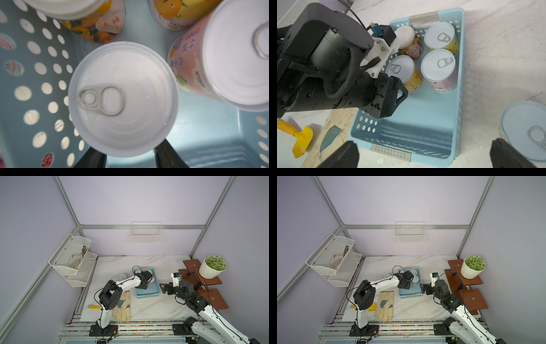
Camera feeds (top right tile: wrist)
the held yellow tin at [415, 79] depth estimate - 0.34 m
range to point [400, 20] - 0.38 m
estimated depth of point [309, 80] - 0.17 m
